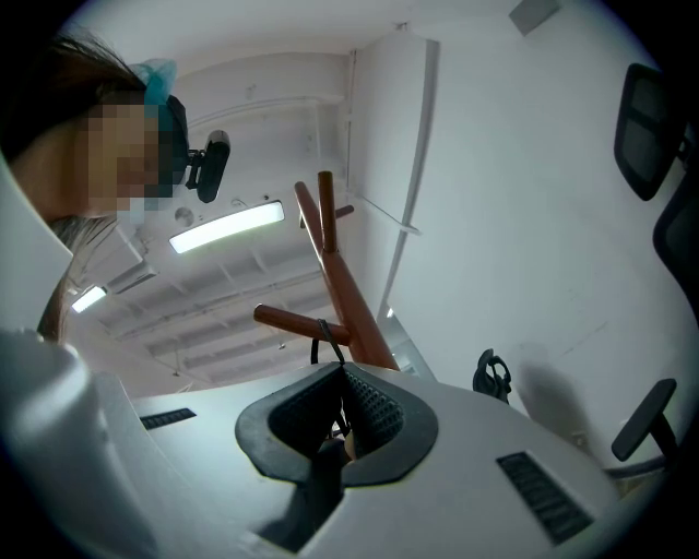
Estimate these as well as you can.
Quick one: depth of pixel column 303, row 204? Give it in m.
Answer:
0.295 meters
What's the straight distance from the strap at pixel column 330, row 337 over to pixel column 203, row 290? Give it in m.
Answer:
3.172 meters
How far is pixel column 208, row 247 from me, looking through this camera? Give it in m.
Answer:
1.791 meters
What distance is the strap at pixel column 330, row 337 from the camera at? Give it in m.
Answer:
0.124 meters
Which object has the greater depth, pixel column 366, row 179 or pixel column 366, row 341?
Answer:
pixel column 366, row 179
